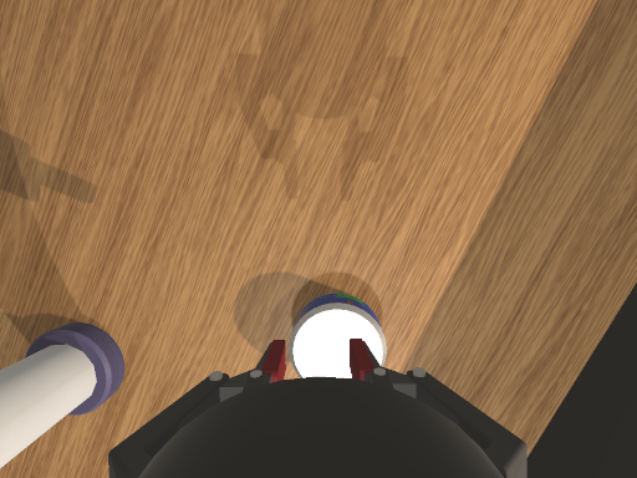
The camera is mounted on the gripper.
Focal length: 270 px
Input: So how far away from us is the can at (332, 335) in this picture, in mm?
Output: 231 mm.
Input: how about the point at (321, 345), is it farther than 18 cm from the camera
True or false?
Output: True.
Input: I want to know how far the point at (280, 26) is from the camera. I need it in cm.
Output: 23.8 cm.
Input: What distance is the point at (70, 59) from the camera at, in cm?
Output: 25.0 cm.
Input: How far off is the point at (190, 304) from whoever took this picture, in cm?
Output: 27.1 cm.
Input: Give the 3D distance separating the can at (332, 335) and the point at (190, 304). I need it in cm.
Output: 14.6 cm.
